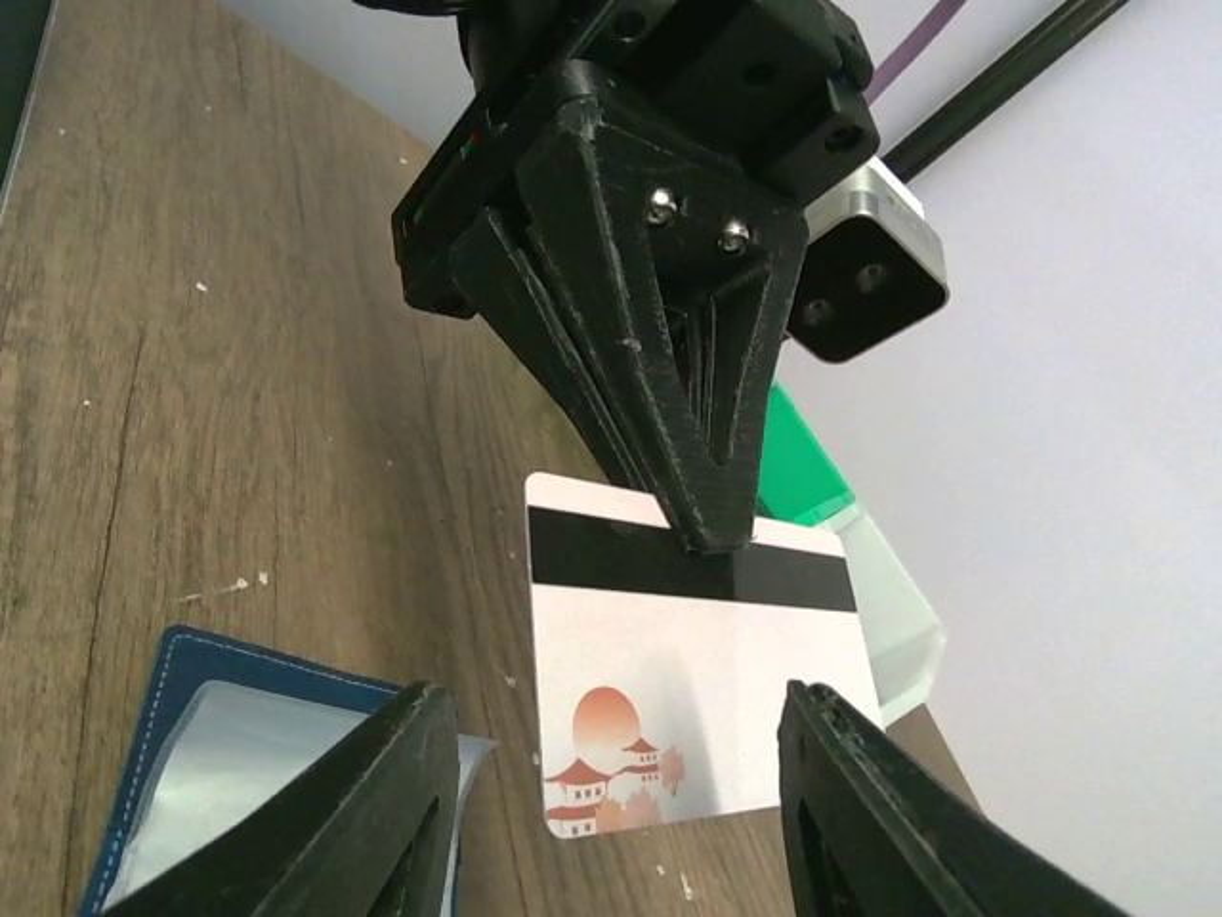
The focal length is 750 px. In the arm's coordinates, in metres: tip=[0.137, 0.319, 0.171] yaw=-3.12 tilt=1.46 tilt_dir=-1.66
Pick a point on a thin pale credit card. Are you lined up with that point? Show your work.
Thin pale credit card: at (669, 648)
Where the gripper would land if it went straight down: (548, 771)
Error right in the picture ≈ 0.016 m
Error up in the picture ≈ 0.025 m
Picture right, in the arm's axes = (cos(yaw), sin(yaw)) = (cos(-3.12), sin(-3.12)) = (-1.000, -0.022)
Picture up, in the arm's axes = (-sin(yaw), cos(yaw)) = (0.022, -1.000)
Move = error right × picture right + error up × picture up = 0.016 × (-1.000, -0.022) + 0.025 × (0.022, -1.000) = (-0.015, -0.025) m
Target = tip + move = (0.137, 0.319) + (-0.015, -0.025) = (0.122, 0.294) m
Distance to move = √((-0.015)² + (-0.025)²) = 0.029 m
Lined up (within 0.02 m)? 0.029 ≥ 0.02, so no
